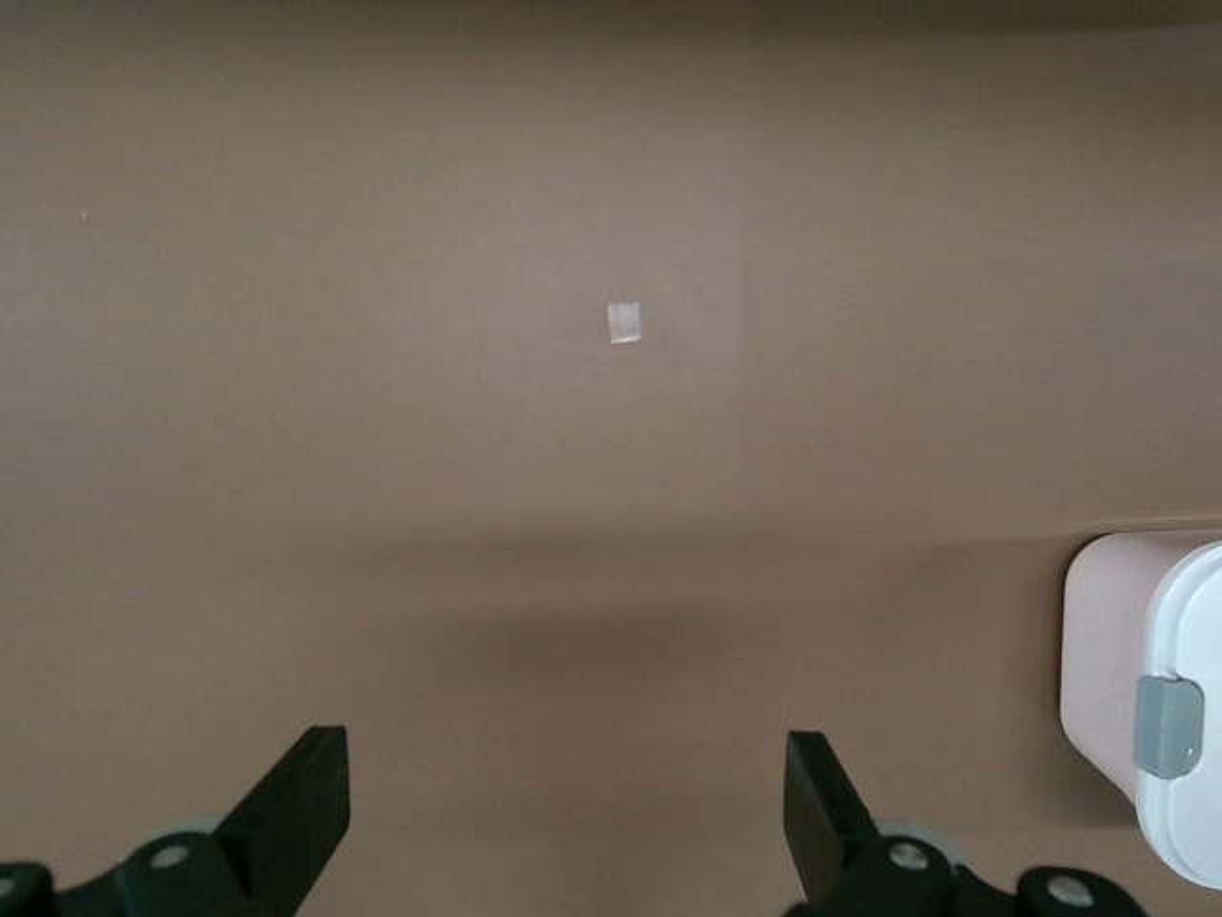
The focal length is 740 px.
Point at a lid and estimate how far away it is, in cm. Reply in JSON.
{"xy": [1177, 744], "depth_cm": 47.4}
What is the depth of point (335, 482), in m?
0.587
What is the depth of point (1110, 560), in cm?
55.9
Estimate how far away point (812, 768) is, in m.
0.131
